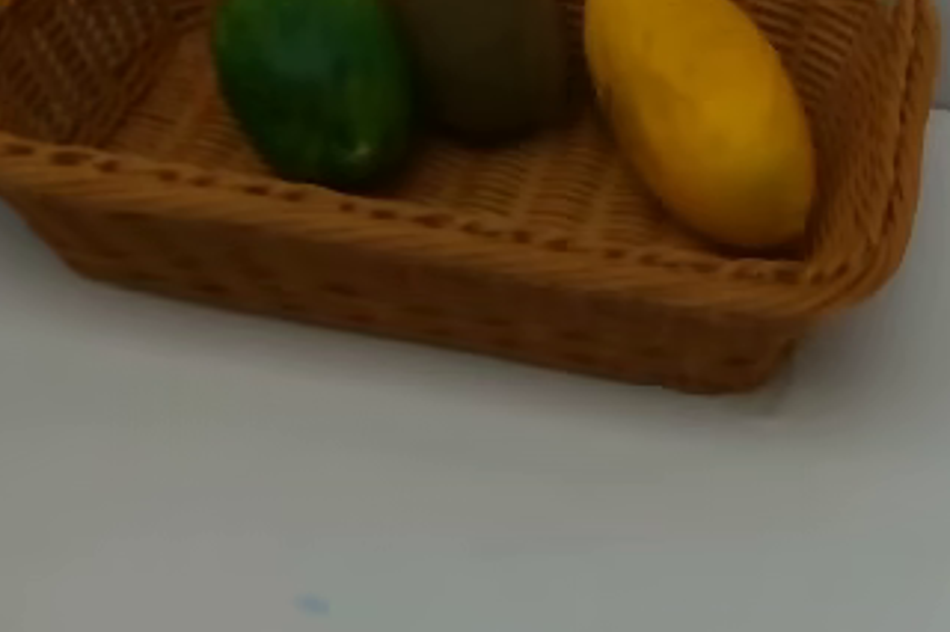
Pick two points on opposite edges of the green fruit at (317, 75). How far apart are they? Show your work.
Physical size ≈ 5.9 cm
Opposite edges: (234, 112), (400, 39)
Size in pixels = sqrt((400 - 234)^2 + (112 - 39)^2) = 181 px
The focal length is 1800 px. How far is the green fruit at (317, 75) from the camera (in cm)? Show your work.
Distance = focal length * physical size / size in pixels = 1800 * 5.9 / 181 = 58.7 cm
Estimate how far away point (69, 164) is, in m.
0.522
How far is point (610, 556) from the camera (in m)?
0.517
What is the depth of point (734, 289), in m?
0.504
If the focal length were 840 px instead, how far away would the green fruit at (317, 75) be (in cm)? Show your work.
Distance = focal length * physical size / size in pixels = 840 * 5.9 / 181 = 27.4 cm
